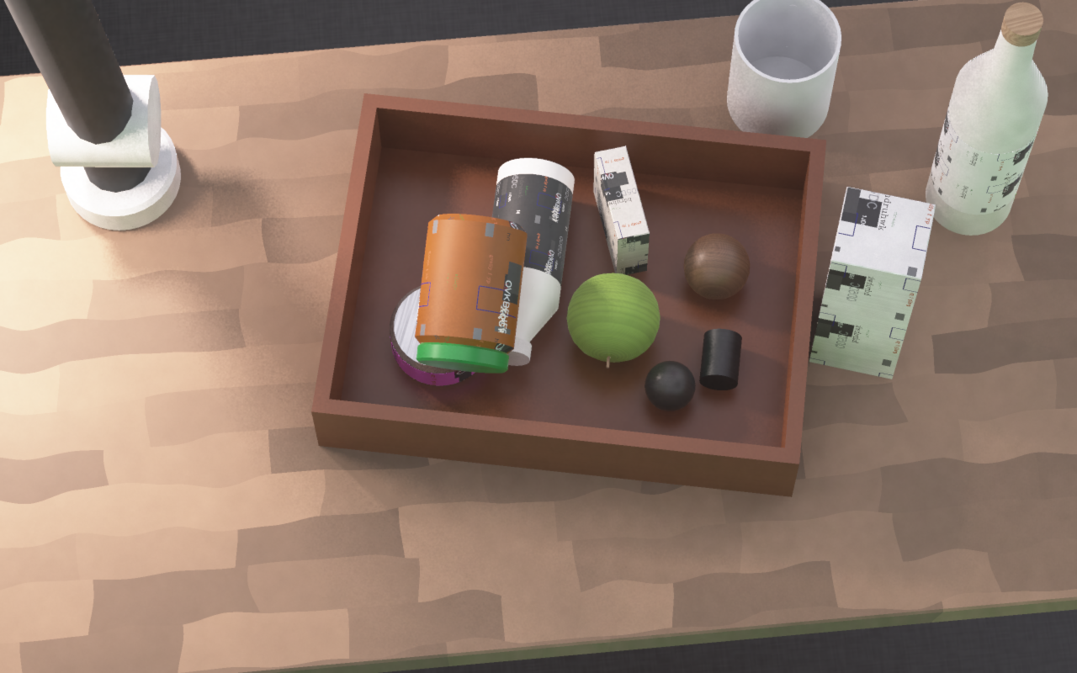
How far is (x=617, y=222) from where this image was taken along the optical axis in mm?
2247

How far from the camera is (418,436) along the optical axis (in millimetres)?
2201

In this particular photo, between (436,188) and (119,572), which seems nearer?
(119,572)

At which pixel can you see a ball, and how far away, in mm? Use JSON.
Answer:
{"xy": [670, 385], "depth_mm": 2221}

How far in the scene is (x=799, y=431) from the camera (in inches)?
85.44

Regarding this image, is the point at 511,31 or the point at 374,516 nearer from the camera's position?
the point at 374,516

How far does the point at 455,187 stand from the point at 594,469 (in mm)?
297

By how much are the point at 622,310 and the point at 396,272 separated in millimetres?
219

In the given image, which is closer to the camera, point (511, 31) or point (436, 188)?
point (436, 188)

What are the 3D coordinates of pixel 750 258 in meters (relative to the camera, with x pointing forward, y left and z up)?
(2.315, -0.185, 0.068)

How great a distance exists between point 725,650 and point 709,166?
883 millimetres

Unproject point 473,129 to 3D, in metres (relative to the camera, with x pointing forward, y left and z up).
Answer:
(2.312, 0.057, 0.179)

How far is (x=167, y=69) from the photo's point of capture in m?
2.40

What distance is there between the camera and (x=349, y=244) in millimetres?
2242

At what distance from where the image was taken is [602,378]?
2269 millimetres

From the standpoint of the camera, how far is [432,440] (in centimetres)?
220.6

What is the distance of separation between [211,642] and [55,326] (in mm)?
320

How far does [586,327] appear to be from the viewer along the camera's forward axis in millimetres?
2219

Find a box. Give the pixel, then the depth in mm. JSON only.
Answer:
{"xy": [621, 211], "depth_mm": 2251}
